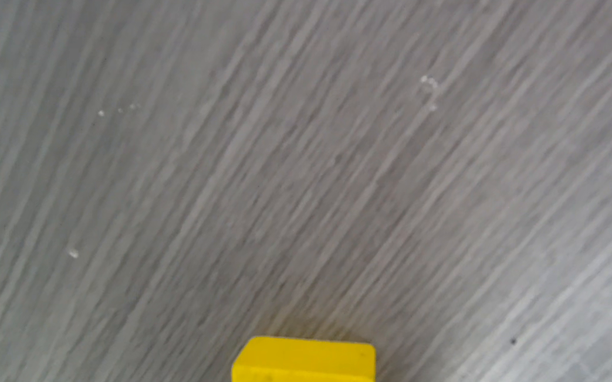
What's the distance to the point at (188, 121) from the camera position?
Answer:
About 95mm.
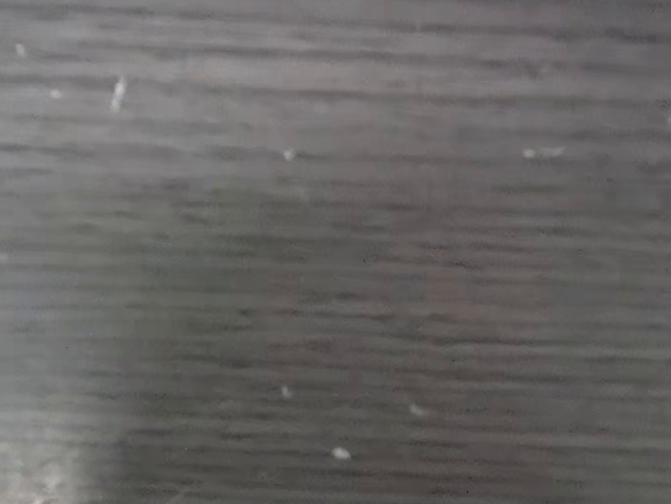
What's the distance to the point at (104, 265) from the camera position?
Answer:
About 85mm.
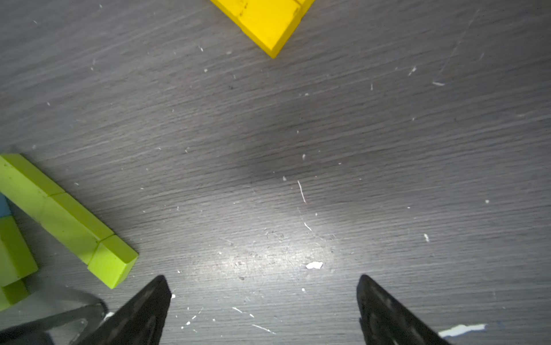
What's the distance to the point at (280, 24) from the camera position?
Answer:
About 120mm.
